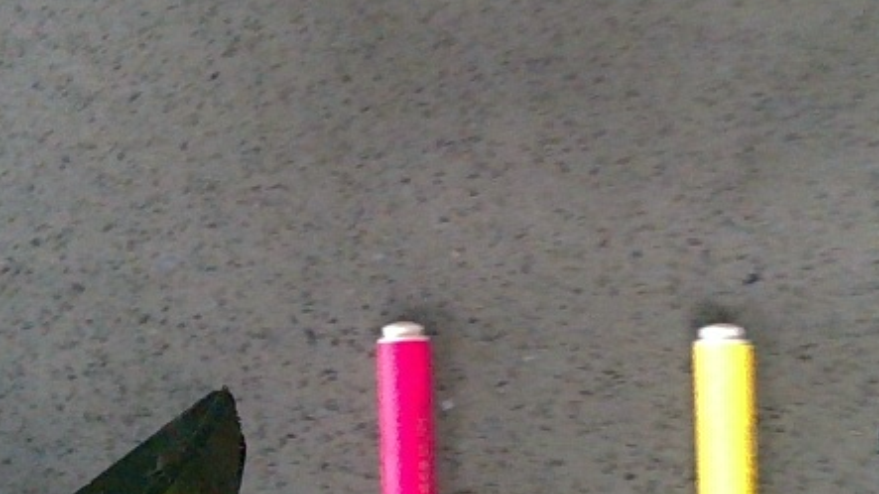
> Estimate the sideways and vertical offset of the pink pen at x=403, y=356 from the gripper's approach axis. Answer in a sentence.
The gripper should go 35 millimetres to the left and 84 millimetres down.
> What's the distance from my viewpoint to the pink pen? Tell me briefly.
About 245 millimetres from the camera.
